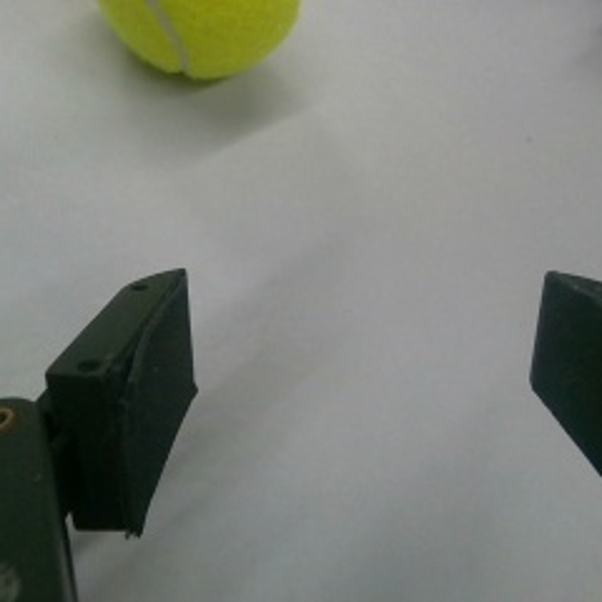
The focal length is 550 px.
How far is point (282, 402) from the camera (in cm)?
15.0
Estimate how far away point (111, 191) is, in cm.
16.0
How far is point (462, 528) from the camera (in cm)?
15.1
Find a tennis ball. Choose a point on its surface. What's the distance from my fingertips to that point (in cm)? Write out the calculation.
Where the fingertips would meet: pixel (357, 311), depth ≈ 11.2 cm
Tennis ball: pixel (204, 38), depth ≈ 15.6 cm
Ahead = object depth − fingertip depth = 15.6 − 11.2 = 4.4 cm
Right of the fingertips ≈ -4.0 cm
Down from the fingertips ≈ -7.7 cm
Straight-line distance = √(ahead² + right² + down²) = √(4.4² + (-4.0)² + (-7.7)²) = 9.7 cm
